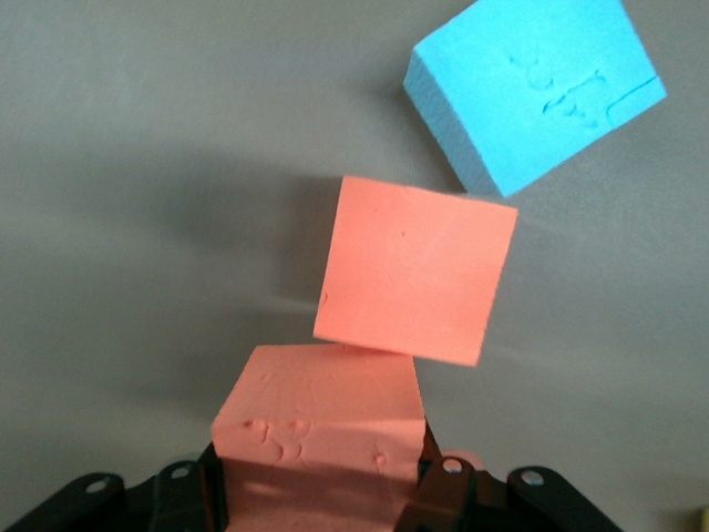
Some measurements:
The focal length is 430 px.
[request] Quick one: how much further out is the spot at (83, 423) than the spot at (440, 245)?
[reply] 3.4 inches.
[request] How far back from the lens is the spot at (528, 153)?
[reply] 5.6 inches.
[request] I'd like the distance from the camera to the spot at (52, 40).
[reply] 7.7 inches.
